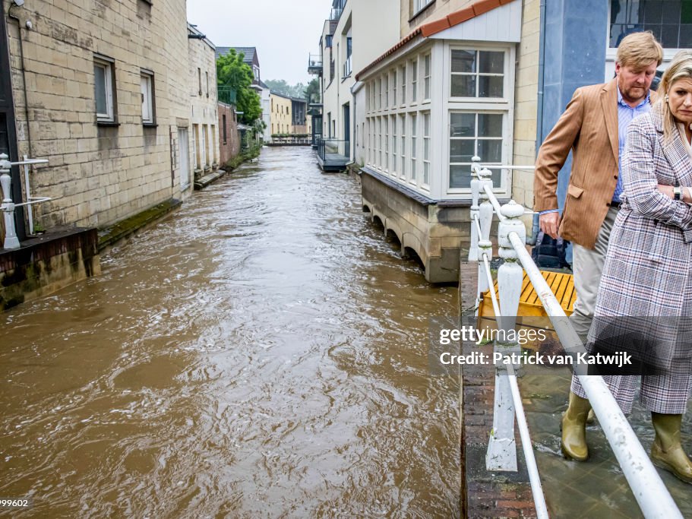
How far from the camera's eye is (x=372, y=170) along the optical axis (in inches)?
498

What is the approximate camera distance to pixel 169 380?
217 inches

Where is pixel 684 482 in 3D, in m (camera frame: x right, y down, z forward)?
(1.37, 0.90, 2.59)

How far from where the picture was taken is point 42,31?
8.84 meters

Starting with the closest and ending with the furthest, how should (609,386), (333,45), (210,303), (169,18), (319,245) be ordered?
(609,386) → (210,303) → (319,245) → (169,18) → (333,45)

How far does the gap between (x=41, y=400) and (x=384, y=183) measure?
6.85m

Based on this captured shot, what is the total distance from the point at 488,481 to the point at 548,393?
95 centimetres

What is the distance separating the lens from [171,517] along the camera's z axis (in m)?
3.69

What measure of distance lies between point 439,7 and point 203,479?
10.0 metres

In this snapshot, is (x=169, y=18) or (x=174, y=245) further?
(x=169, y=18)

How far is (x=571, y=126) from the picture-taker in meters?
3.10

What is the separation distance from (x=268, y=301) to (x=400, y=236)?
2892mm

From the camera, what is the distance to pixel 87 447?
4416 mm

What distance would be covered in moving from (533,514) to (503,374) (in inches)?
21.5

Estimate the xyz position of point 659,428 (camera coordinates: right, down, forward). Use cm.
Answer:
(131, 71, 268)

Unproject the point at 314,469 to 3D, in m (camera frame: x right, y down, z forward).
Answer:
(-0.21, 1.36, 4.20)

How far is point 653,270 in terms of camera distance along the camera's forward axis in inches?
99.7

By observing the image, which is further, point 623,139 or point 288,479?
point 288,479

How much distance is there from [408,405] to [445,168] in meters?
3.74

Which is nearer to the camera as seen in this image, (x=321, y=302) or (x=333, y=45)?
(x=321, y=302)

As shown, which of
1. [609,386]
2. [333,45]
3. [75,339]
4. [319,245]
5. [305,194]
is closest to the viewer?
[609,386]

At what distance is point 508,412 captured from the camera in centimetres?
265

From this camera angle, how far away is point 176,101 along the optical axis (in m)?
17.7
